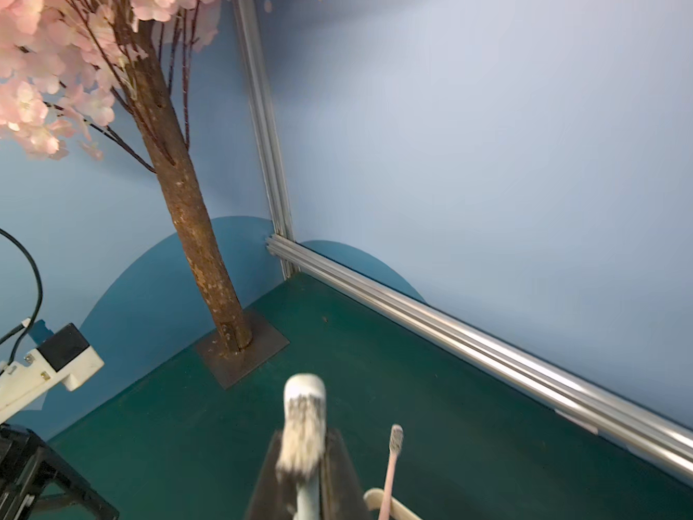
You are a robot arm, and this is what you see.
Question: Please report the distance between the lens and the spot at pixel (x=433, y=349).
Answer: Depth: 657mm.

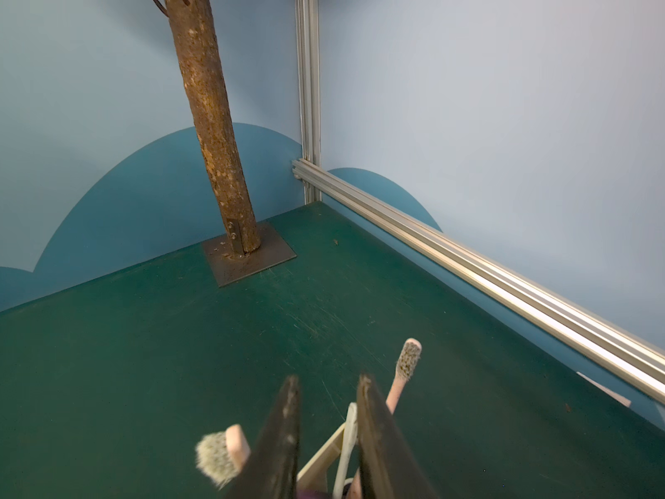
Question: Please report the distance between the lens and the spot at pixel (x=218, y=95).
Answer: Depth: 369mm.

